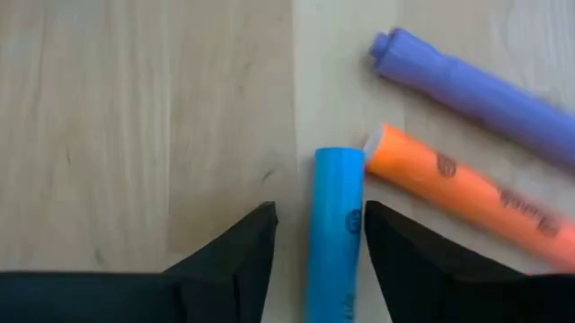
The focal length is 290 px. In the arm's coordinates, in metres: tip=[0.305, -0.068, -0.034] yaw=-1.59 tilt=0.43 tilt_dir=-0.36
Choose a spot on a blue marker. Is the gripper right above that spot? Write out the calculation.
Blue marker: pixel (337, 235)
Spot straight below the gripper: (317, 211)
Error right in the picture ≈ 0.002 m
Error up in the picture ≈ -0.006 m
Picture right, in the arm's axes = (cos(yaw), sin(yaw)) = (cos(-1.59), sin(-1.59)) = (-0.019, -1.000)
Picture up, in the arm's axes = (-sin(yaw), cos(yaw)) = (1.000, -0.019)
Move = error right * picture right + error up * picture up = 0.002 * (-0.019, -1.000) + (-0.006) * (1.000, -0.019) = (-0.006, -0.002) m
Goal = tip + move = (0.305, -0.068) + (-0.006, -0.002) = (0.299, -0.070) m
Length of the move = sqrt((-0.006)^2 + (-0.002)^2) = 0.006 m
Lined up (within 0.02 m)? 0.006 < 0.02, so yes
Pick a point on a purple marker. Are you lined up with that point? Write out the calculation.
Purple marker: pixel (476, 91)
Spot straight below the gripper: (317, 211)
Error right in the picture ≈ 0.051 m
Error up in the picture ≈ 0.043 m
Picture right, in the arm's axes = (cos(yaw), sin(yaw)) = (cos(-1.59), sin(-1.59)) = (-0.019, -1.000)
Picture up, in the arm's axes = (-sin(yaw), cos(yaw)) = (1.000, -0.019)
Move = error right * picture right + error up * picture up = 0.051 * (-0.019, -1.000) + 0.043 * (1.000, -0.019) = (0.042, -0.052) m
Goal = tip + move = (0.305, -0.068) + (0.042, -0.052) = (0.347, -0.120) m
Length of the move = sqrt(0.042^2 + (-0.052)^2) = 0.067 m
Lined up (within 0.02 m)? 0.067 >= 0.02, so no
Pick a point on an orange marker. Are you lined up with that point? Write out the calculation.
Orange marker: pixel (458, 193)
Spot straight below the gripper: (317, 211)
Error right in the picture ≈ 0.045 m
Error up in the picture ≈ 0.008 m
Picture right, in the arm's axes = (cos(yaw), sin(yaw)) = (cos(-1.59), sin(-1.59)) = (-0.019, -1.000)
Picture up, in the arm's axes = (-sin(yaw), cos(yaw)) = (1.000, -0.019)
Move = error right * picture right + error up * picture up = 0.045 * (-0.019, -1.000) + 0.008 * (1.000, -0.019) = (0.007, -0.045) m
Goal = tip + move = (0.305, -0.068) + (0.007, -0.045) = (0.312, -0.113) m
Length of the move = sqrt(0.007^2 + (-0.045)^2) = 0.046 m
Lined up (within 0.02 m)? 0.046 >= 0.02, so no
